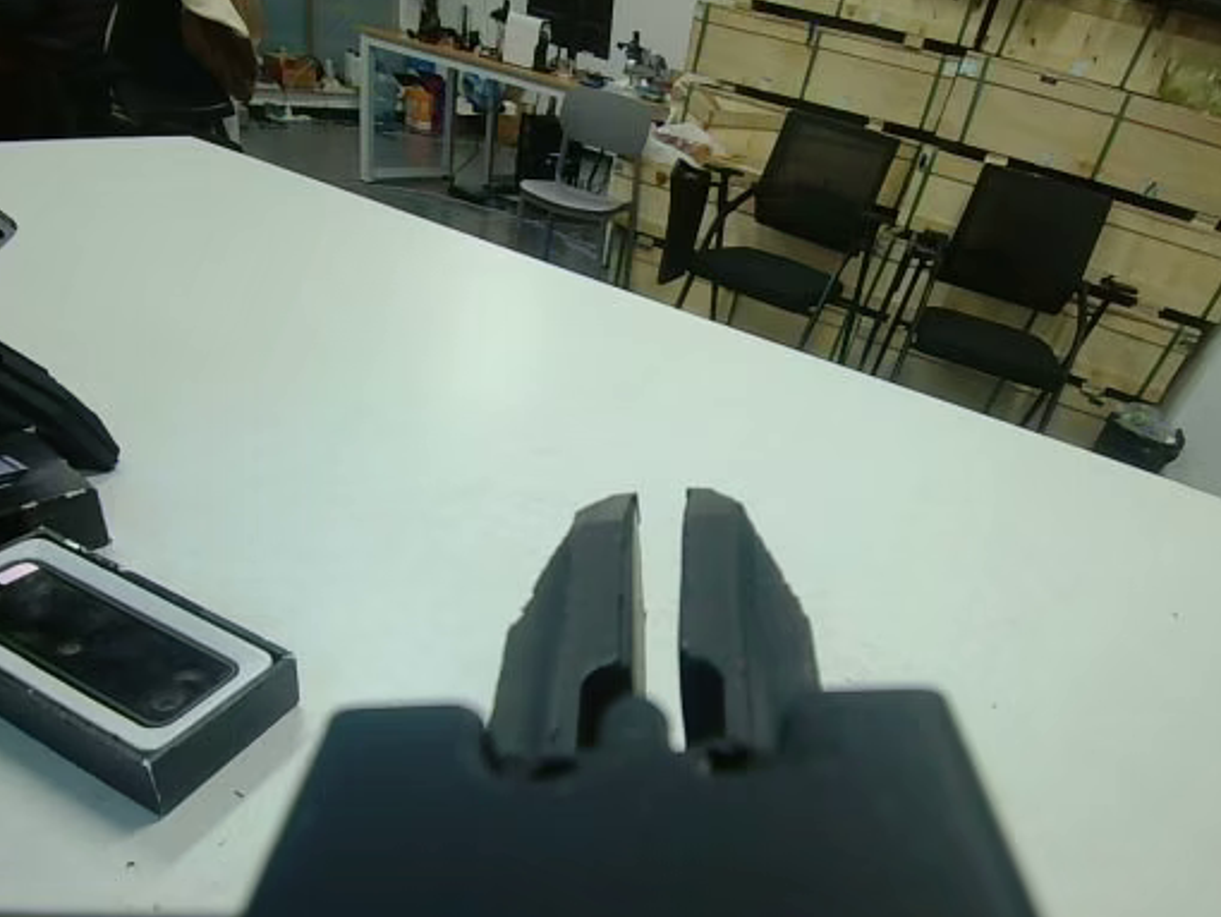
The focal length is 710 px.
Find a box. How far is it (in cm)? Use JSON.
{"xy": [161, 762], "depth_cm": 17.7}
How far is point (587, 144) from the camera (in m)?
2.70
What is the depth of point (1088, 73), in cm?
231.0
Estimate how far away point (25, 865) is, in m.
0.17
